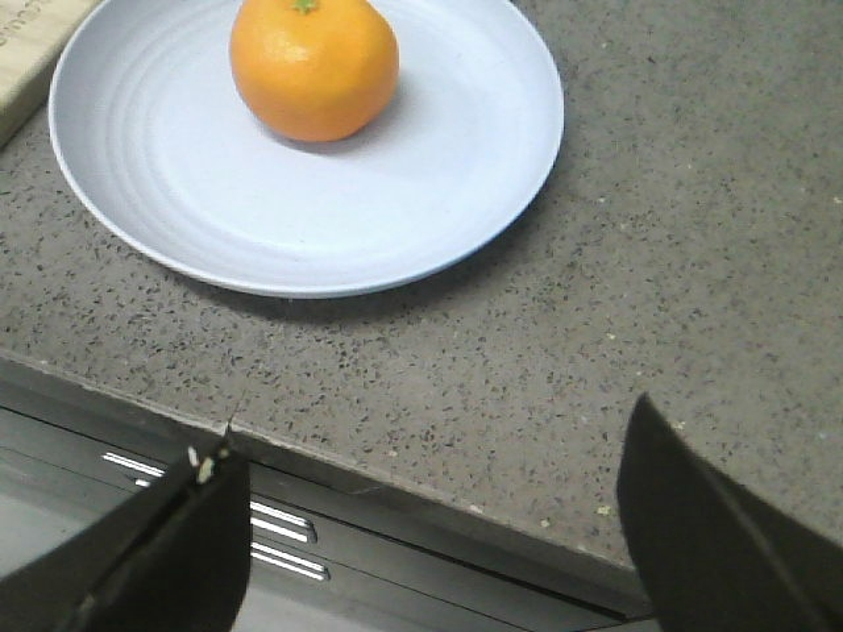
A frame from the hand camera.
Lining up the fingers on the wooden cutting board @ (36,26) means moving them 19.3cm to the left and 8.4cm up.
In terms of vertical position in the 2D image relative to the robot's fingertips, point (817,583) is further down.
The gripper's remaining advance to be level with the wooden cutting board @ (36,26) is 24.9cm.
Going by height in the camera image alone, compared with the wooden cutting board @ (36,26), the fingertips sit lower.
